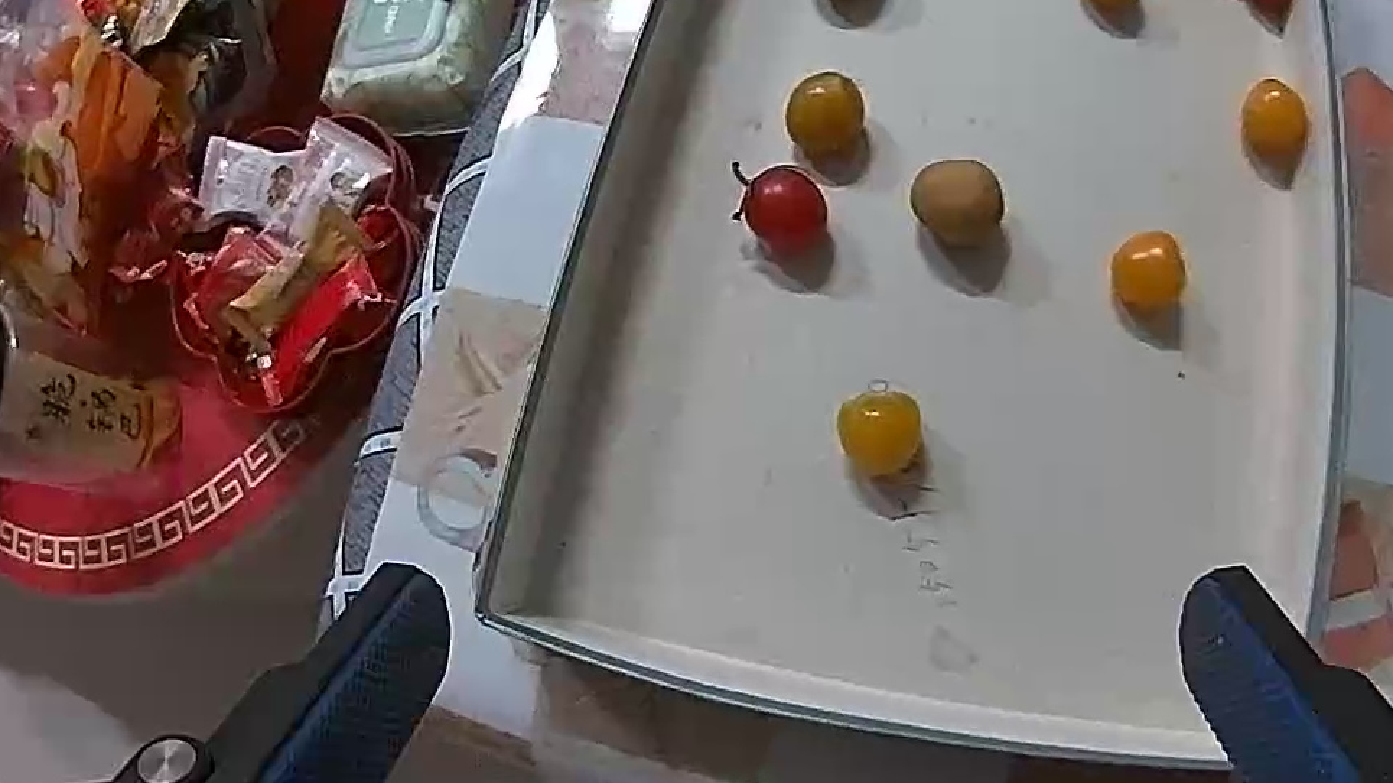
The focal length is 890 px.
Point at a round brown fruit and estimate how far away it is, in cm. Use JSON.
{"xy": [960, 198], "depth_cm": 23.9}
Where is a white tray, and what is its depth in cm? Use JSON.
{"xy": [679, 530], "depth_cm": 23.8}
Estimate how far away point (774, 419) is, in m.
0.245
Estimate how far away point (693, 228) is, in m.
0.263
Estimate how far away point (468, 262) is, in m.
0.271
